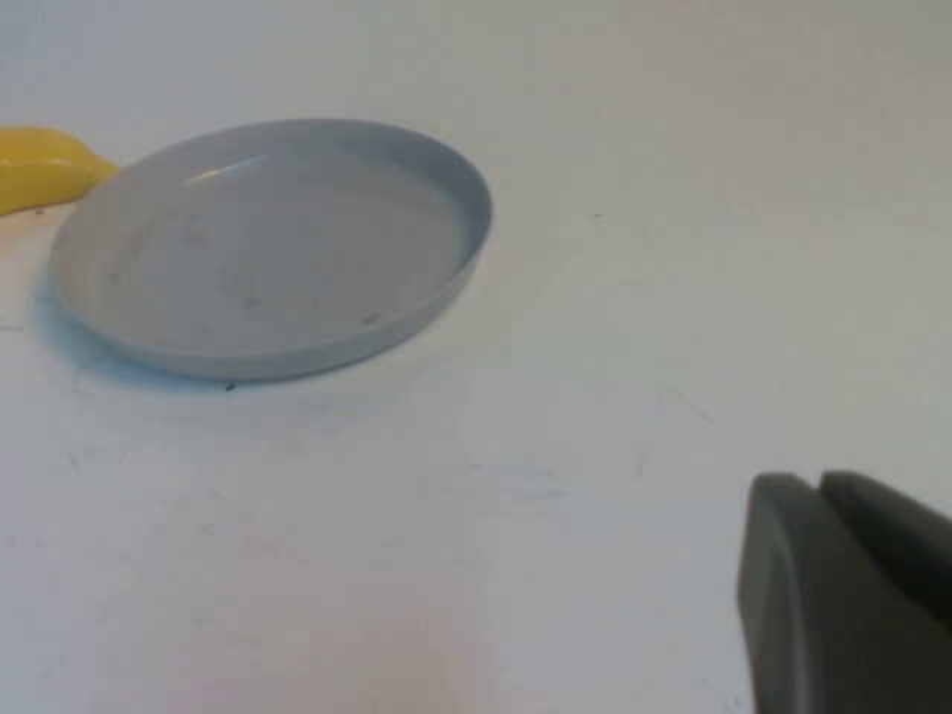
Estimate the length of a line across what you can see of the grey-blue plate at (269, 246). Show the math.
True span ≈ 19.3 cm
Edge pixels: (49, 290), (492, 212)
Span in the image = sqrt((492 - 49)^2 + (290 - 212)^2) = 450 px
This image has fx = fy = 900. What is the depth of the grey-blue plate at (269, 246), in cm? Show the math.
Depth = focal length * true span / span in the image = 900 * 19.3 / 450 = 38.6 cm
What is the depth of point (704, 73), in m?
0.565
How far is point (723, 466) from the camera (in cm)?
31.6
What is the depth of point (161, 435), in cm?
33.5
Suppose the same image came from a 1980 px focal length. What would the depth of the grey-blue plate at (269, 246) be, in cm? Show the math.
Depth = focal length * true span / span in the image = 1980 * 19.3 / 450 = 84.9 cm
